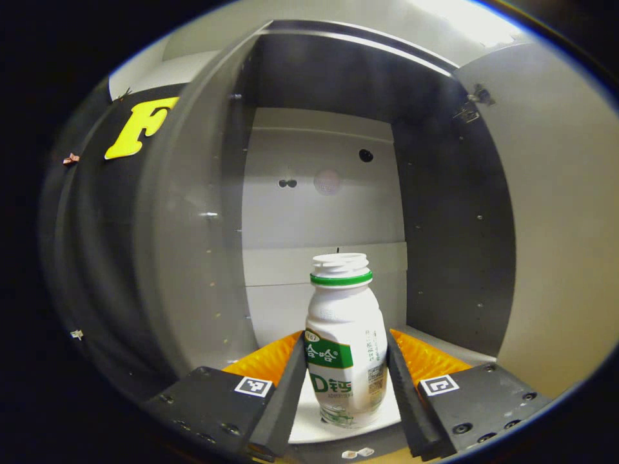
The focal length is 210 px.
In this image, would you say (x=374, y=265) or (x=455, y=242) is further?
(x=374, y=265)

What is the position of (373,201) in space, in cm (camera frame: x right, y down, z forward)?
(10.7, -5.9, 33.1)

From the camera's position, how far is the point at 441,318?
24.3 cm

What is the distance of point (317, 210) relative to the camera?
1.024ft

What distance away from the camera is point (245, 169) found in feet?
1.00

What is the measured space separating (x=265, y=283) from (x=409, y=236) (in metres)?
0.25

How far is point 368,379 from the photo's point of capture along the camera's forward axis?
0.333 feet

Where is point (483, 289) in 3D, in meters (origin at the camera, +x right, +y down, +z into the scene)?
(0.205, 0.079, 0.173)

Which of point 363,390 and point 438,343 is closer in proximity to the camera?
point 363,390

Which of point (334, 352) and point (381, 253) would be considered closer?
point (334, 352)

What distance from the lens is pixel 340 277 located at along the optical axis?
11.7 cm

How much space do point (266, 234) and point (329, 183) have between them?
135mm

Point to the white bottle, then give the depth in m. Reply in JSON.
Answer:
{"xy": [345, 348], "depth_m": 0.104}

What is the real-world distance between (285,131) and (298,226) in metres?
0.19

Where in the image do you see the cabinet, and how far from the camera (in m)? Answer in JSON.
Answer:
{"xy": [320, 212], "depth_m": 0.312}

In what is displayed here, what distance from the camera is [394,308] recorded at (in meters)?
0.33

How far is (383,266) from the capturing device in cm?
32.5

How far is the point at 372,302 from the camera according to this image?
0.391 ft

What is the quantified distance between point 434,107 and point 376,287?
1.165ft
